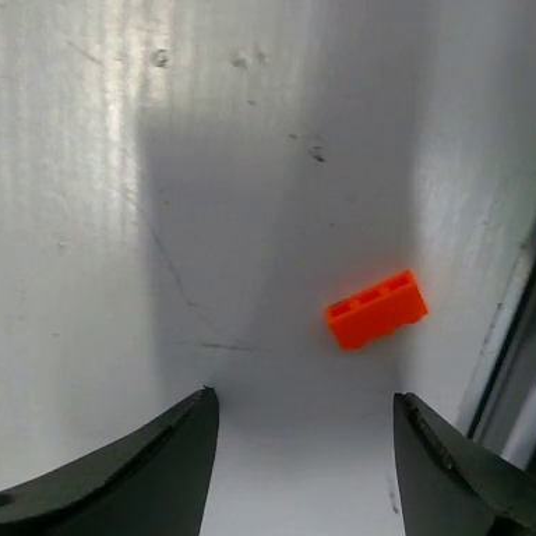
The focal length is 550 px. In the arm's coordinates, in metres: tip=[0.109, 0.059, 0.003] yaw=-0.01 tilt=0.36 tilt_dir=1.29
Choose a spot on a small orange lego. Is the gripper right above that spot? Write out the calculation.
Small orange lego: at (370, 314)
Going straight down, the gripper lands at: (303, 394)
Error right in the picture: about 0.017 m
Error up in the picture: about 0.027 m
Picture right, in the arm's axes = (cos(yaw), sin(yaw)) = (cos(-0.01), sin(-0.01)) = (1.000, -0.010)
Picture up, in the arm's axes = (-sin(yaw), cos(yaw)) = (0.010, 1.000)
Move = error right * picture right + error up * picture up = 0.017 * (1.000, -0.010) + 0.027 * (0.010, 1.000) = (0.017, 0.027) m
New position = tip + move = (0.109, 0.059) + (0.017, 0.027) = (0.126, 0.086) m
Distance to move = sqrt(0.017^2 + 0.027^2) = 0.032 m
Lined up (within 0.02 m)? 0.032 >= 0.02, so no
